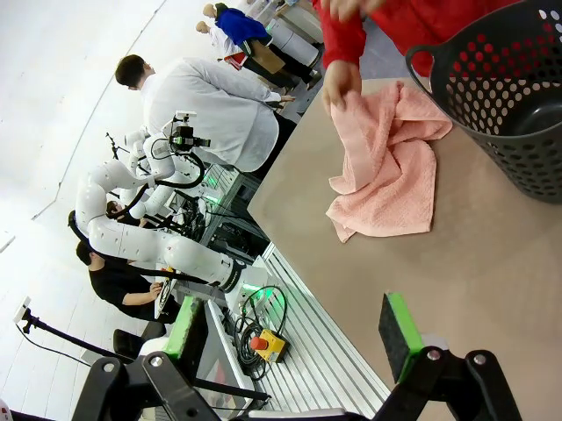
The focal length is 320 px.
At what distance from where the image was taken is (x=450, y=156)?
545 millimetres

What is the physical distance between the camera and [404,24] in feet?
1.82

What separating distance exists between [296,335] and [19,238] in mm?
4023

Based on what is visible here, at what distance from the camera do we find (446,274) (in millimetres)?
453

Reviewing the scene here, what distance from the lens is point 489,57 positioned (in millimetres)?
355

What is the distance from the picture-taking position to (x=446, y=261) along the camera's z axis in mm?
464

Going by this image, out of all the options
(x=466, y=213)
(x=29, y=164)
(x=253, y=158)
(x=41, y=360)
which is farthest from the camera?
(x=29, y=164)

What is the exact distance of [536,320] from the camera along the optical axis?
0.30m

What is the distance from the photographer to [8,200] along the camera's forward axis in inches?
127.42

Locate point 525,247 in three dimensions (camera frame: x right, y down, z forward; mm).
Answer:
(345, 44, 356)

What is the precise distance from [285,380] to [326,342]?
0.603 feet

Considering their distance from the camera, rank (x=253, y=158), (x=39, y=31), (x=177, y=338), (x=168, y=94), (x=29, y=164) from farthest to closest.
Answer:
(x=29, y=164) → (x=39, y=31) → (x=253, y=158) → (x=168, y=94) → (x=177, y=338)

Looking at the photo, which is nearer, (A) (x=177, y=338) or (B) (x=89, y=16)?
(A) (x=177, y=338)

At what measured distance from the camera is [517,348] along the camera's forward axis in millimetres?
305

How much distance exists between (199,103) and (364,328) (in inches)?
48.28

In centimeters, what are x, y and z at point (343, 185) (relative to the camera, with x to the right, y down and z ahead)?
(14.9, -7.6, 75.6)

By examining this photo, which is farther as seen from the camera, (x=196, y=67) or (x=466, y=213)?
(x=196, y=67)

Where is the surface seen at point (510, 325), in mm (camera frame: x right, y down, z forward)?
(305, 145, 329)

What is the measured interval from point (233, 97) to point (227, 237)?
4.830ft

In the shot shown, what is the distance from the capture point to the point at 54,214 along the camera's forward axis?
356.2 cm

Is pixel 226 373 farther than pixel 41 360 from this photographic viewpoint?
No

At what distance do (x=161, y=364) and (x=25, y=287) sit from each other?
3997mm

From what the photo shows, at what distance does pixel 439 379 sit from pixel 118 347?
3385 mm
